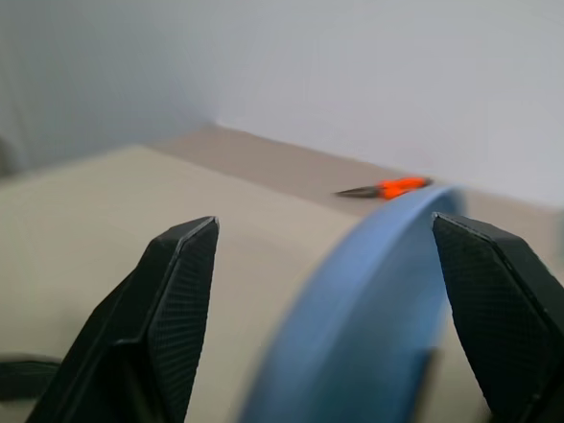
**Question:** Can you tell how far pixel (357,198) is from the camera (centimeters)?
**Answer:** Approx. 56.6 centimeters.

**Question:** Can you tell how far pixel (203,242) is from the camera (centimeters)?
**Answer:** Approx. 8.7 centimeters.

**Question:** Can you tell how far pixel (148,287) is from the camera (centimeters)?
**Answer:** Approx. 6.6 centimeters.

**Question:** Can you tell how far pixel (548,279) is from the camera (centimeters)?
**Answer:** Approx. 6.5 centimeters.

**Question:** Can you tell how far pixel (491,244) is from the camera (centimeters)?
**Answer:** Approx. 7.4 centimeters.

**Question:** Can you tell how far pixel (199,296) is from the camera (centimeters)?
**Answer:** Approx. 8.3 centimeters.

